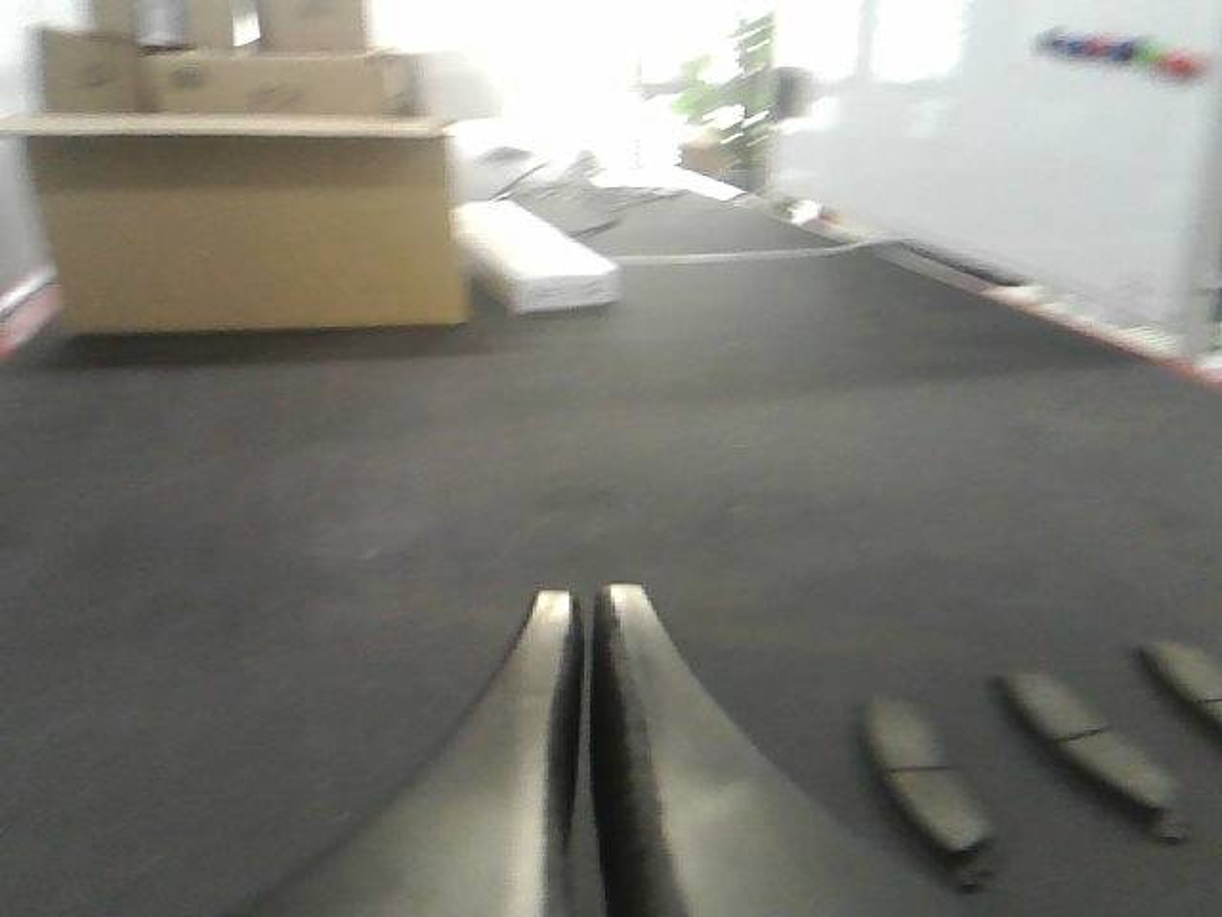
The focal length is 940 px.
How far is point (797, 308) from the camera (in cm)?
128.9
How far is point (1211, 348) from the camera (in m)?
1.089
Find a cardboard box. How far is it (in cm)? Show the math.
Position in the image: (188, 220)
Edge pixels: (233, 117), (233, 327)
Span in pixels = 327 - 117 = 210 px
Real span ~ 24.4 cm
Depth = focal length * real span / span in pixels = 940 * 24.4 / 210 = 109.2 cm
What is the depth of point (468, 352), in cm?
107.9
